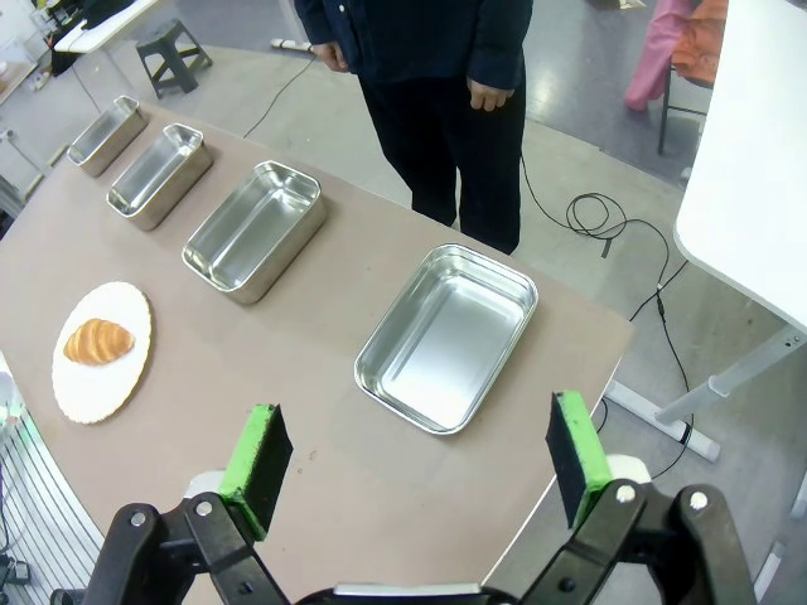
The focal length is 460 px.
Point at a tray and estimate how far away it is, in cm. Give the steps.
Location: (438, 349)
Opposite edges: (398, 414), (492, 260)
Size in pixels = sqrt((492 - 398)^2 + (414 - 260)^2) = 180 px
Actual size: about 18.8 cm
Depth = focal length * actual size / size in pixels = 460 * 18.8 / 180 = 48.0 cm
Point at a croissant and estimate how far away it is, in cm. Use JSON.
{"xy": [98, 343], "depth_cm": 53.8}
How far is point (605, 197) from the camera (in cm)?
159.4
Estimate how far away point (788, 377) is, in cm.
115.4
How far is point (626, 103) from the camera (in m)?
1.78
